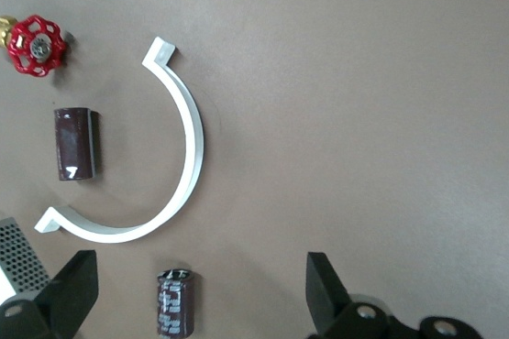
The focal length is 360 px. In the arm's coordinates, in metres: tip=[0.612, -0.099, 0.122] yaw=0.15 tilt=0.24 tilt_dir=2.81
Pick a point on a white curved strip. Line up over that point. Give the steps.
White curved strip: pixel (59, 217)
Going straight down, the gripper lands at: (245, 216)
Error right in the image: about -0.157 m
Error up in the image: about -0.001 m
Image right, in the arm's axes = (cos(yaw), sin(yaw)) = (cos(0.15), sin(0.15)) = (0.989, 0.149)
Image up, in the arm's axes = (-sin(yaw), cos(yaw)) = (-0.149, 0.989)
Move = error right * image right + error up * image up = -0.157 * (0.989, 0.149) + (-0.001) * (-0.149, 0.989) = (-0.155, -0.024) m
New position = tip + move = (0.612, -0.099) + (-0.155, -0.024) = (0.457, -0.123) m
Distance to move = sqrt((-0.155)^2 + (-0.024)^2) = 0.157 m
Lined up already (within 0.02 m)? 0.157 >= 0.02, so no
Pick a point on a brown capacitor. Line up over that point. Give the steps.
Brown capacitor: pixel (177, 281)
Going straight down, the gripper lands at: (245, 216)
Error right in the image: about -0.052 m
Error up in the image: about -0.049 m
Image right, in the arm's axes = (cos(yaw), sin(yaw)) = (cos(0.15), sin(0.15)) = (0.989, 0.149)
Image up, in the arm's axes = (-sin(yaw), cos(yaw)) = (-0.149, 0.989)
Move = error right * image right + error up * image up = -0.052 * (0.989, 0.149) + (-0.049) * (-0.149, 0.989) = (-0.044, -0.056) m
New position = tip + move = (0.612, -0.099) + (-0.044, -0.056) = (0.568, -0.155) m
Distance to move = sqrt((-0.044)^2 + (-0.056)^2) = 0.071 m
Lined up already (within 0.02 m)? 0.071 >= 0.02, so no
